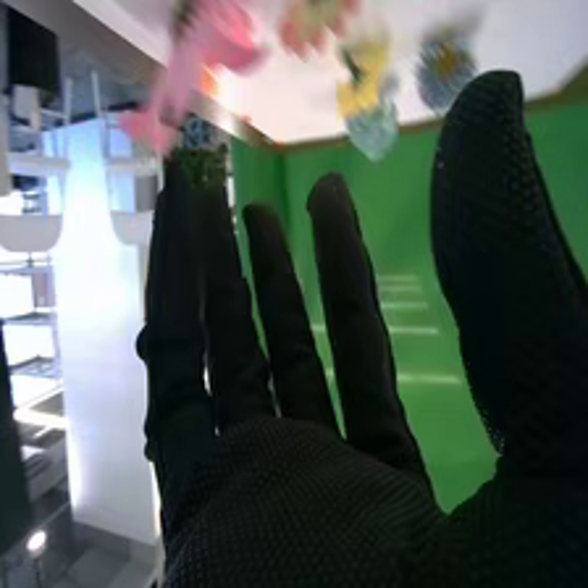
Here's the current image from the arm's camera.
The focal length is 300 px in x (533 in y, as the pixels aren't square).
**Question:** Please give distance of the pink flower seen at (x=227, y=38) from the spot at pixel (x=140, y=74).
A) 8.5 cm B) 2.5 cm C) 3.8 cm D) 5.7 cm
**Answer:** A) 8.5 cm

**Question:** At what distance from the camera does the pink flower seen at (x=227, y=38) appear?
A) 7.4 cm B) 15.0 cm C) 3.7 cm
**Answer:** B) 15.0 cm

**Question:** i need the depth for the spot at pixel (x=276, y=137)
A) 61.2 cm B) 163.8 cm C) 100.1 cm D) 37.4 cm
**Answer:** D) 37.4 cm

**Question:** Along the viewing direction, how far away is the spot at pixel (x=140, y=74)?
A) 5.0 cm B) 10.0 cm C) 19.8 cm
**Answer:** C) 19.8 cm

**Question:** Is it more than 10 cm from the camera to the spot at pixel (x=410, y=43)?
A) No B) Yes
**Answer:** B) Yes

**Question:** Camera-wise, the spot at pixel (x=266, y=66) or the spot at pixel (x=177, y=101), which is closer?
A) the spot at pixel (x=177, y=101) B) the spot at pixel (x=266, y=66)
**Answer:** A) the spot at pixel (x=177, y=101)

